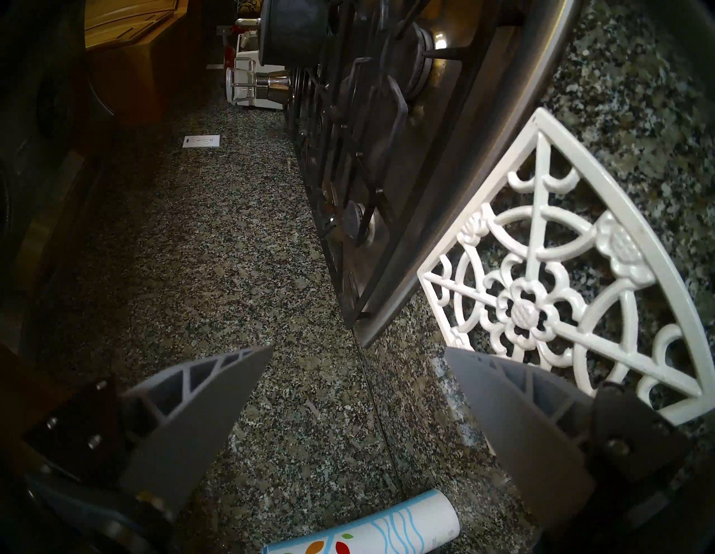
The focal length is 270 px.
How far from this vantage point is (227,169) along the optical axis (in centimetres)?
73.6

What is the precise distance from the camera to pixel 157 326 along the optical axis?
0.45m

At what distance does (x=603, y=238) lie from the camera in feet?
0.37

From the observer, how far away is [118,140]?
28.04 inches

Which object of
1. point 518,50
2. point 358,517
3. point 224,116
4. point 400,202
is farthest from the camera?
point 224,116

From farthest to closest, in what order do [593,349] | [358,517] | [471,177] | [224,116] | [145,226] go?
1. [224,116]
2. [145,226]
3. [358,517]
4. [471,177]
5. [593,349]

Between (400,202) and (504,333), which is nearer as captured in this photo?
(504,333)

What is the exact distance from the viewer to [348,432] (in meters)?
0.43

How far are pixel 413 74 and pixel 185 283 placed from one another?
52.0 cm

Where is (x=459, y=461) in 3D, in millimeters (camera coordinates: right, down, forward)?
(106, 191, 259)

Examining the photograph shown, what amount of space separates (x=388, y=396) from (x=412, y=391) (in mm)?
80

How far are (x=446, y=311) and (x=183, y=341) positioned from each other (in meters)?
0.44

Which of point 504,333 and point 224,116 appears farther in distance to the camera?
point 224,116

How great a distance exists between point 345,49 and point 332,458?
1.995 feet

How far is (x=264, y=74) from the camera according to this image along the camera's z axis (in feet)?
2.29

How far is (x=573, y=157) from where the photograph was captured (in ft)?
0.39

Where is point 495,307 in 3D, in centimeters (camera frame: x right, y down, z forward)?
(9.6, 2.0, 18.2)

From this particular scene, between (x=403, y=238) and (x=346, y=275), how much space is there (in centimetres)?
19.5

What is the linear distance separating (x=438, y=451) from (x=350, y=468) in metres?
0.17

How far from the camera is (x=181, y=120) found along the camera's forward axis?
0.84 metres

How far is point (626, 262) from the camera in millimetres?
104

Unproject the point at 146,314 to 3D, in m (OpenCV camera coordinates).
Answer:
(-0.386, 0.067, 0.454)
